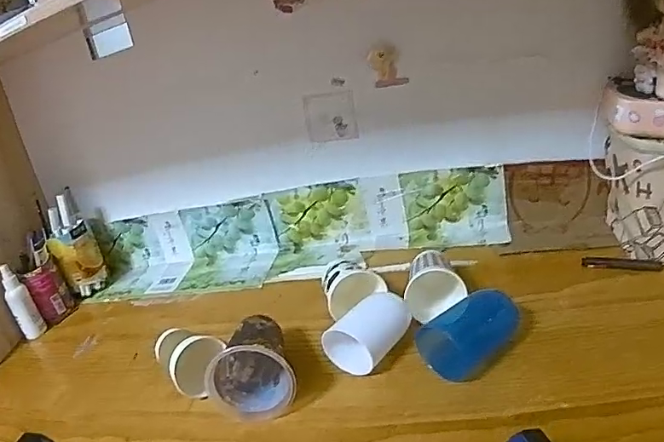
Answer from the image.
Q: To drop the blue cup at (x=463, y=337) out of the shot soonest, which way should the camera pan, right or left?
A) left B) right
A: A) left
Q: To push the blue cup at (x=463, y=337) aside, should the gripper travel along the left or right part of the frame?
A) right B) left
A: A) right
